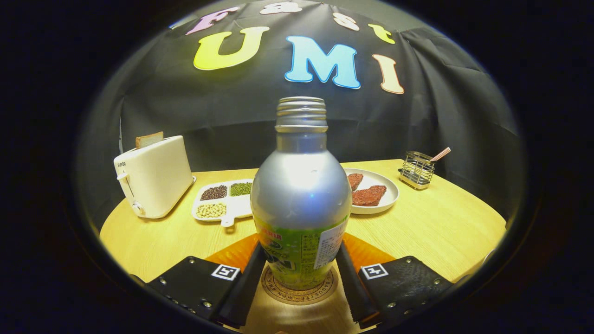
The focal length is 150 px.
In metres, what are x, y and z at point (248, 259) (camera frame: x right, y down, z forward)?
(-0.038, 0.071, 0.088)

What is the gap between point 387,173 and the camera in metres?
0.451

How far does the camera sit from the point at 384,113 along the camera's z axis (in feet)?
2.045

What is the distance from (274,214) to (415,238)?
25.0cm

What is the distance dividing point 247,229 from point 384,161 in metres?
0.587

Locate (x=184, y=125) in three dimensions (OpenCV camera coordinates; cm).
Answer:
(-44.8, -20.8, 42.3)

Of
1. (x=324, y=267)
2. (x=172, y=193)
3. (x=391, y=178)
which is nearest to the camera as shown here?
(x=324, y=267)

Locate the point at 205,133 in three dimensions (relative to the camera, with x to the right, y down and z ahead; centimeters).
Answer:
(-35.3, -16.8, 46.3)

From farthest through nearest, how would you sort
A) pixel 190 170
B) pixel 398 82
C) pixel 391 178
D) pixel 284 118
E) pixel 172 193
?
pixel 398 82 → pixel 391 178 → pixel 190 170 → pixel 172 193 → pixel 284 118

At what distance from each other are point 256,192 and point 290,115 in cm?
5.1

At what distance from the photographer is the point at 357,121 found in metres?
0.612

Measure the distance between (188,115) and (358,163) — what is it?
26.73 inches

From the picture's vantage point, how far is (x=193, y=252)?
152 mm

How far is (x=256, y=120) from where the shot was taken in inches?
19.71

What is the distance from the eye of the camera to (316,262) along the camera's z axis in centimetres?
9.0

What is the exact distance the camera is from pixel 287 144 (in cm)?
8.0

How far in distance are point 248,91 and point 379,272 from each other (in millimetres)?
608

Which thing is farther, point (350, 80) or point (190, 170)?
point (350, 80)

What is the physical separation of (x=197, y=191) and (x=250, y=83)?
45.3 cm

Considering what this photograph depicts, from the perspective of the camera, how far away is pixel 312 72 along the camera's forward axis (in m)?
0.482

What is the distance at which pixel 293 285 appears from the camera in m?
0.113

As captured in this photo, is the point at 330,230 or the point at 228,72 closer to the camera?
the point at 330,230

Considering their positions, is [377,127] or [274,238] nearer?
[274,238]
